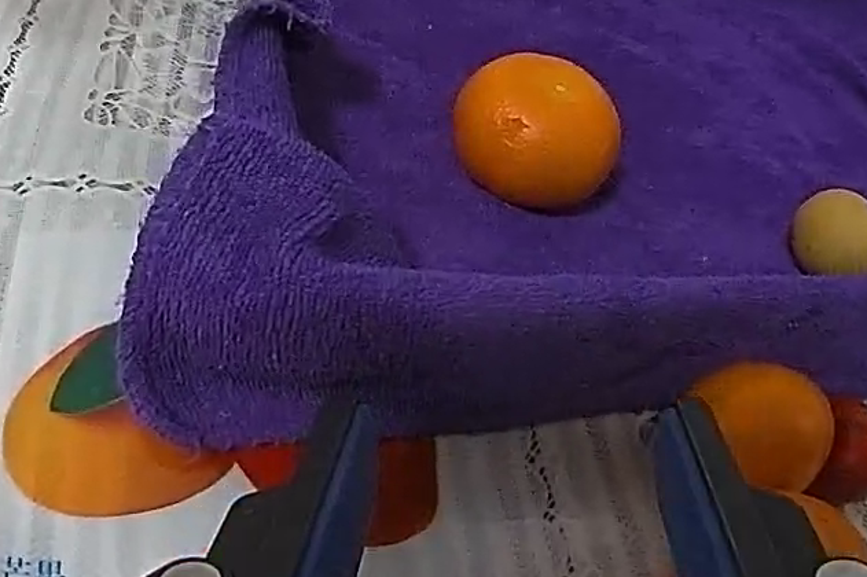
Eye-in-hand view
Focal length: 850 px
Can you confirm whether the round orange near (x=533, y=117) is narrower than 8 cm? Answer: Yep.
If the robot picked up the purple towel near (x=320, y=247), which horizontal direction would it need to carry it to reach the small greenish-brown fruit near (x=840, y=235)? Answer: right
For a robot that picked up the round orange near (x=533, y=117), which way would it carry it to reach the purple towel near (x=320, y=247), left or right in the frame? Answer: left
